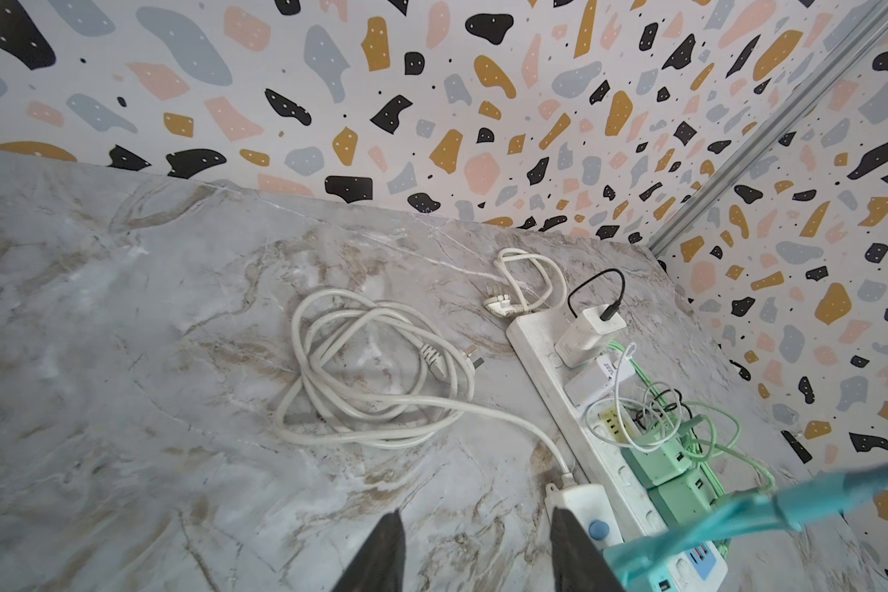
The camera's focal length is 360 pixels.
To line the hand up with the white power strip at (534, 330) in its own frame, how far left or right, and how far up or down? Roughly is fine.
Right: 6 cm / down: 10 cm.
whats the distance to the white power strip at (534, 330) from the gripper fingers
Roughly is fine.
31 cm.
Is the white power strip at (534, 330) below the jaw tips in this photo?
No.
